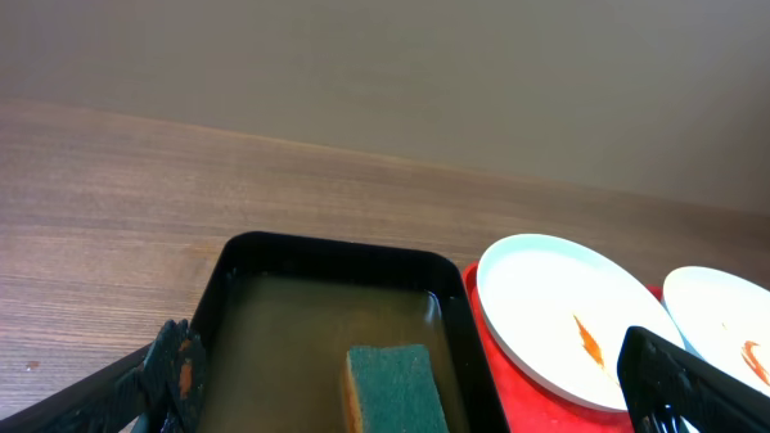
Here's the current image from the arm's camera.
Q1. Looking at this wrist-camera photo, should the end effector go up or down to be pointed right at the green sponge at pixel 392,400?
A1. Down

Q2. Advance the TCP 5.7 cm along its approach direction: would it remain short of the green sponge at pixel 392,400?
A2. Yep

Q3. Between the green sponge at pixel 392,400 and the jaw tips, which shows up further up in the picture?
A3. The jaw tips

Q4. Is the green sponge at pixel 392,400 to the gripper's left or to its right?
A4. Left

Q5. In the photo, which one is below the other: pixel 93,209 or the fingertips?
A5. The fingertips

